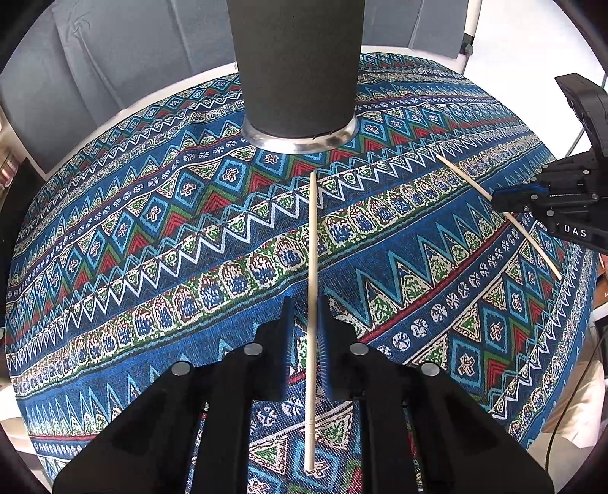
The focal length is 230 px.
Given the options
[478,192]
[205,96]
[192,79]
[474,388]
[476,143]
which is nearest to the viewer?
[474,388]

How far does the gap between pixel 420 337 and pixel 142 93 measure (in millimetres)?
511

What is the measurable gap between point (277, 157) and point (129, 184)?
0.152m

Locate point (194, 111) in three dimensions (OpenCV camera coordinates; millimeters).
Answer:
(-134, -167, 231)

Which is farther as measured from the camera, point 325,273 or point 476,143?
point 476,143

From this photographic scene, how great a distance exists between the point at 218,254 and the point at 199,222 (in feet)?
0.103

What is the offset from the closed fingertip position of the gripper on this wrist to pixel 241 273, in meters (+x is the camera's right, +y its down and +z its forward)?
(-0.038, -0.019, 0.009)

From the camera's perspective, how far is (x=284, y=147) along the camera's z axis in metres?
0.188

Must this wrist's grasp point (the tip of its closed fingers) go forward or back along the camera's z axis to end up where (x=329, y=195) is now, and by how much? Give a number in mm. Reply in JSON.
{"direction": "forward", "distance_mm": 38}

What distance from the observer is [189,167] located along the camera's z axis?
0.182 m

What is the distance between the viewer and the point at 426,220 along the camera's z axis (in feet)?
0.516

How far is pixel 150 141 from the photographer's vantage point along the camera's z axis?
21.5 centimetres

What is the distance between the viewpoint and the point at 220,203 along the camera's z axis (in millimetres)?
167

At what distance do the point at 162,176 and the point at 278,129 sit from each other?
4.58 inches

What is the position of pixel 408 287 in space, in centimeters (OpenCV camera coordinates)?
(6.6, 2.5, 13.4)

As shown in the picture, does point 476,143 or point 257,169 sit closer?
point 257,169

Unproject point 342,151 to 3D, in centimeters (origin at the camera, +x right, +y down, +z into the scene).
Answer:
(3.4, -8.3, 19.1)

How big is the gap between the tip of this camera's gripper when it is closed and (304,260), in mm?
30

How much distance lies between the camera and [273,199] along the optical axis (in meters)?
0.164

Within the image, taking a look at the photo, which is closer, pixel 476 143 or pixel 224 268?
pixel 224 268

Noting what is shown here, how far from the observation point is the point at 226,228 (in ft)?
0.508

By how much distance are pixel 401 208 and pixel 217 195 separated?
0.140m

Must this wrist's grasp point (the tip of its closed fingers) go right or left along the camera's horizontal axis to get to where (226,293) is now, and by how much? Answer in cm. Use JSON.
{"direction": "left", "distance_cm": 4.6}

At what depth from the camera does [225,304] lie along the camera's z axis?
0.428 feet

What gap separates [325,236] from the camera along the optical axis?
151mm

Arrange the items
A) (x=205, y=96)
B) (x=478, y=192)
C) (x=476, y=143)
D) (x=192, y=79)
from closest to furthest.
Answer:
1. (x=478, y=192)
2. (x=476, y=143)
3. (x=205, y=96)
4. (x=192, y=79)

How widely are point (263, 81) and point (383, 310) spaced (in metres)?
0.178
